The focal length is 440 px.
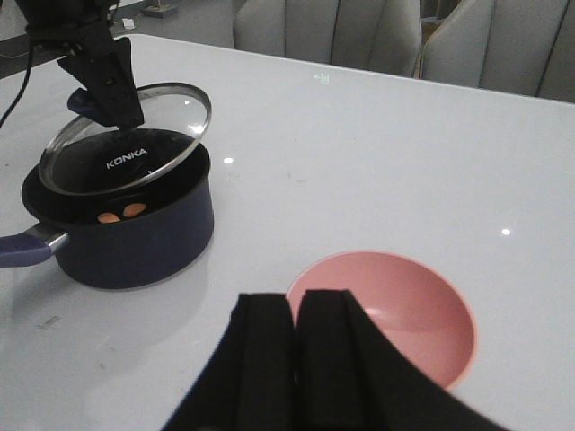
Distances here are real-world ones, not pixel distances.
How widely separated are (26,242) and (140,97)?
0.20 metres

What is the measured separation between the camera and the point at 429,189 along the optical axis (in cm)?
53.9

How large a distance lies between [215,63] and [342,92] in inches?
11.66

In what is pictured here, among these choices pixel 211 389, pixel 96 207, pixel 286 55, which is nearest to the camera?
pixel 211 389

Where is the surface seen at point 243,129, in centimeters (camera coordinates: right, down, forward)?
(-6.3, -11.6, 67.9)

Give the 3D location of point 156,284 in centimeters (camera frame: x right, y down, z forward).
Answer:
(-12.3, 7.6, 42.4)

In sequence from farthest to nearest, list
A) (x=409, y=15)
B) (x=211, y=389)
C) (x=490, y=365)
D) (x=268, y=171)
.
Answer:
(x=409, y=15), (x=268, y=171), (x=490, y=365), (x=211, y=389)

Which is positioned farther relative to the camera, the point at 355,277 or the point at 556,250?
the point at 556,250

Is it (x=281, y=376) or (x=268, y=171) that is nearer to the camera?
(x=281, y=376)

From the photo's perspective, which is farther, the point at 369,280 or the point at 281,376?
the point at 369,280

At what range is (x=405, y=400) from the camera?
0.233 ft

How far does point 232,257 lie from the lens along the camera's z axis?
45.3cm

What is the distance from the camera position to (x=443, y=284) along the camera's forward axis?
0.35 metres

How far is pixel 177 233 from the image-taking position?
403 millimetres

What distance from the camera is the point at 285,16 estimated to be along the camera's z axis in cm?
116.4

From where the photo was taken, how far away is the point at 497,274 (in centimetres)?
42.5

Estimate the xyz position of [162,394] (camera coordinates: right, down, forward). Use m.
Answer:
(-0.092, 0.142, 0.334)

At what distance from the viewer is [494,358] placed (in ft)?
1.15

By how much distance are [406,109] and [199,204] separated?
17.15 inches

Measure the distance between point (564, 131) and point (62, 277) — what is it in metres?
0.68

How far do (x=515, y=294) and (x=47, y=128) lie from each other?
2.227 feet

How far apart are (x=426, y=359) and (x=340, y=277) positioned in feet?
0.29

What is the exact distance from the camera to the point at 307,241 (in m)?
0.47
